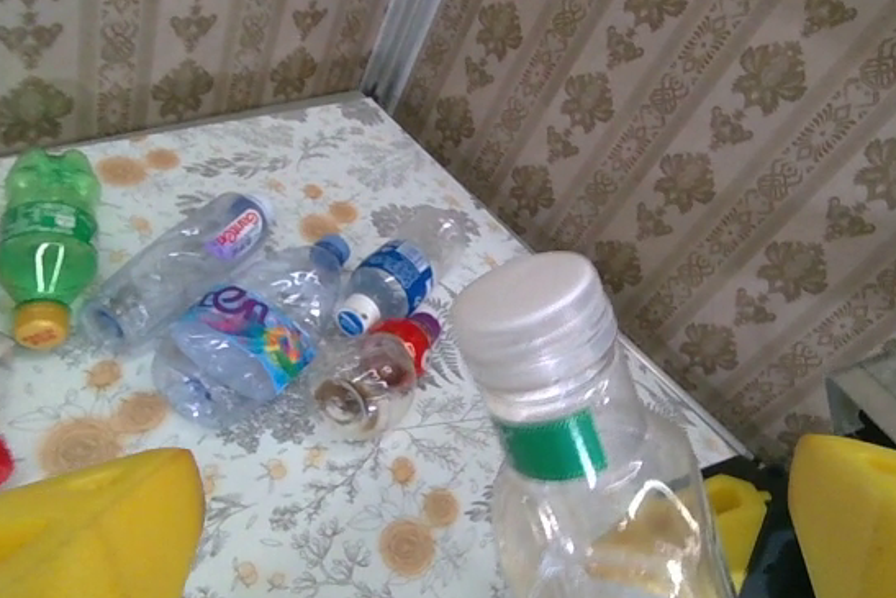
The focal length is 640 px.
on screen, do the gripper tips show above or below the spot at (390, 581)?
above
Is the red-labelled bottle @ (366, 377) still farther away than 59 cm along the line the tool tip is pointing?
no
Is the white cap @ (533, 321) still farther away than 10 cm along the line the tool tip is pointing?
no
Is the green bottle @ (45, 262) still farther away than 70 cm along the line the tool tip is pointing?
no
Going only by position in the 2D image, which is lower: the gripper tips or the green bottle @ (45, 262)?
the gripper tips
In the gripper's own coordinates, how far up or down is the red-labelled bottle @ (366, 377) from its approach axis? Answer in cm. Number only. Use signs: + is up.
-21.2
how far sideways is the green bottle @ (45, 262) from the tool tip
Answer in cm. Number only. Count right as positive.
-29.2
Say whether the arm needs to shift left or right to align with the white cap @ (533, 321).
right
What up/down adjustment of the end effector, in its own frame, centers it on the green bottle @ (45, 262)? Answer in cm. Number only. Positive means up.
-12.5
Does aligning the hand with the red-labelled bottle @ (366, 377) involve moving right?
no
